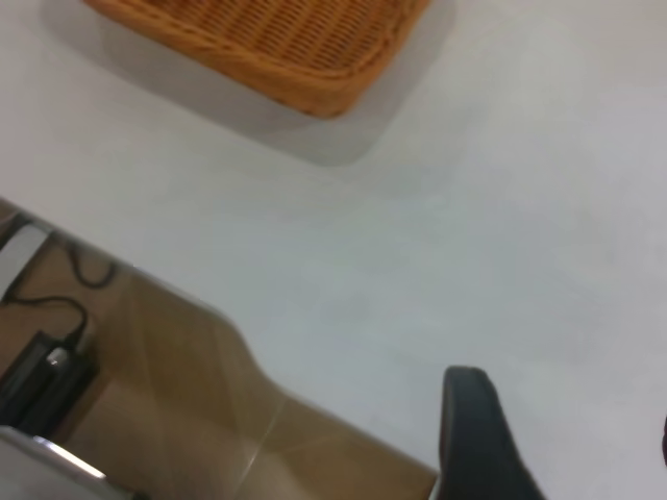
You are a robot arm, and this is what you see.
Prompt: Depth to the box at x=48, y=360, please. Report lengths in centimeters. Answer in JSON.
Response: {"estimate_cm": 119.6}

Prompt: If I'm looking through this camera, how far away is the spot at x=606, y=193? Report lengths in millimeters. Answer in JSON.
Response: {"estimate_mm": 464}

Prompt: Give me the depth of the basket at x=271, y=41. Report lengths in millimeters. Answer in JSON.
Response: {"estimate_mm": 495}

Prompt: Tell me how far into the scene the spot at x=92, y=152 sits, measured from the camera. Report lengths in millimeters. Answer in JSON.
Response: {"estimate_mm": 467}

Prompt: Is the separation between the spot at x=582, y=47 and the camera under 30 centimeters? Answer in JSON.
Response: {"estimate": false}

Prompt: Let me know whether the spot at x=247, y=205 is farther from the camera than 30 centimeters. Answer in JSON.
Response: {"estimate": true}

